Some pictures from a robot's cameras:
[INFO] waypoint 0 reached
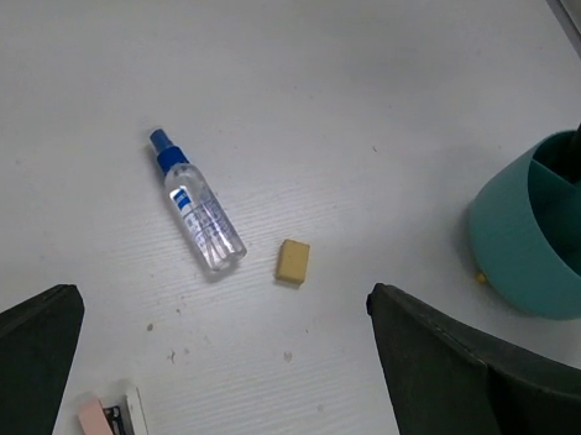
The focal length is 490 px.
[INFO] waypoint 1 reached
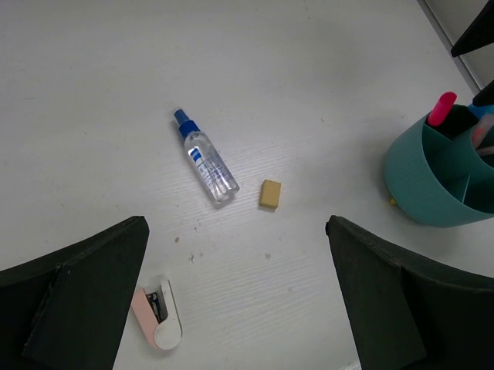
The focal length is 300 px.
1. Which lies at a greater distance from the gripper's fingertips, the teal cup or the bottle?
the teal cup
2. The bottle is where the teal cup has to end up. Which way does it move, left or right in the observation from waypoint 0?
left
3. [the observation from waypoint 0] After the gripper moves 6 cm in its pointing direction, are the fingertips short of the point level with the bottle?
yes
